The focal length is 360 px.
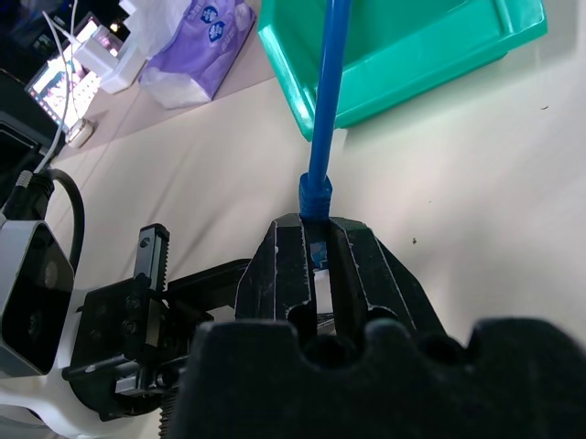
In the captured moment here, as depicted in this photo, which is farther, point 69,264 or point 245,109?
point 245,109

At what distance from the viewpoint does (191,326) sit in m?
0.175

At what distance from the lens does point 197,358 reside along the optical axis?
0.184ft

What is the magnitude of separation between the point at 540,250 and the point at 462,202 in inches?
1.48

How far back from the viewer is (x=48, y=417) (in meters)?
0.139

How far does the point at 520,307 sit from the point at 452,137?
9.1cm

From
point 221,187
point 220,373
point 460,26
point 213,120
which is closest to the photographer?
point 220,373

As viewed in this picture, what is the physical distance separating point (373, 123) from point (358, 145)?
0.016 meters

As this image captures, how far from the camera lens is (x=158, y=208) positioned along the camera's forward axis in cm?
30.7

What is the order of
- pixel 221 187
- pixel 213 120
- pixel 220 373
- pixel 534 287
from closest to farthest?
pixel 220 373
pixel 534 287
pixel 221 187
pixel 213 120

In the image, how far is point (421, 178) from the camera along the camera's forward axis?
18.4 cm

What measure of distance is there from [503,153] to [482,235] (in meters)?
0.042

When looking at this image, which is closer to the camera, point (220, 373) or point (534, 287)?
point (220, 373)

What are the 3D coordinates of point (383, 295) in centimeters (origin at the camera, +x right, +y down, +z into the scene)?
(1.8, 1.5, 6.9)

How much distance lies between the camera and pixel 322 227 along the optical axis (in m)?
0.115

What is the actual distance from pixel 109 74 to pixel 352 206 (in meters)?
0.522

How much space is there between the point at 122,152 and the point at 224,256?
0.281m

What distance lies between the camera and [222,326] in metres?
0.063

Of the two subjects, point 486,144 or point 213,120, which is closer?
point 486,144

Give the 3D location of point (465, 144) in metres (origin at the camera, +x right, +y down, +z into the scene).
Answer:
(0.088, -0.036, 0.178)

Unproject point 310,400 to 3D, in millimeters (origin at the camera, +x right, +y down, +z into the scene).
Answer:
(3, 25, 51)

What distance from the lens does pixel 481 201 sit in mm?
160

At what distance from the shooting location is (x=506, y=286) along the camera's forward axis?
0.454 feet
